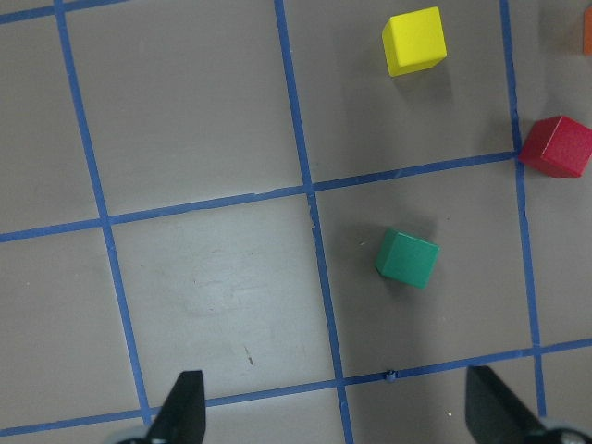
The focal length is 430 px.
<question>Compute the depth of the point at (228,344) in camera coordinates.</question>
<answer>51.9 cm from the camera.</answer>
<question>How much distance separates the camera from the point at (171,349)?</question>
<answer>Depth: 51.9 cm.</answer>
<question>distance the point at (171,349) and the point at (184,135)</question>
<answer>I'd say 25.6 cm.</answer>
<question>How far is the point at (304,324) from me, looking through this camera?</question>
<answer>The depth is 51.6 cm.</answer>
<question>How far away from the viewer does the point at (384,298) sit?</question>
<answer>It's roughly 51.2 cm from the lens.</answer>
